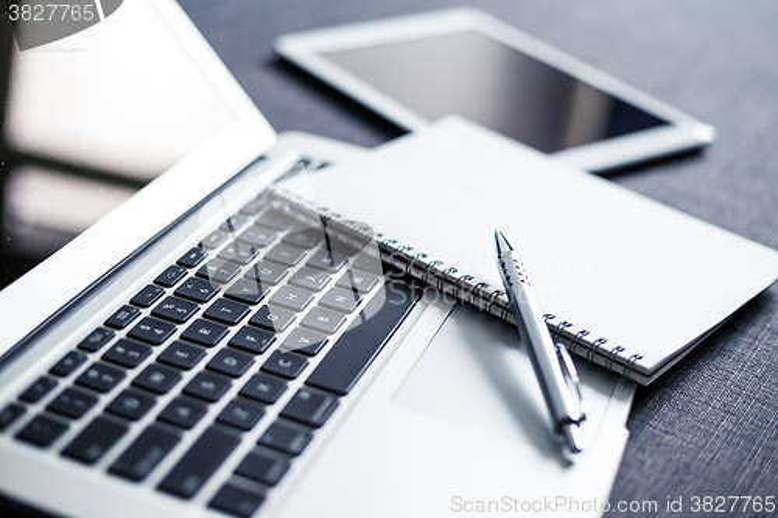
Query: What's the actual width across the spiral wire binding at pixel (459, 283) in m? Tell me briefly.
Result: About 0.010 m across.
Query: I'm about to grab the pen clip at pixel (570, 374). How wide is it in m? Tell me briefly.
Result: Close to 0.005 m.
Query: Whats the length of the tablet at pixel (494, 86)
I need it in m. Tell me briefly.
Result: I'd guess 0.293 m.
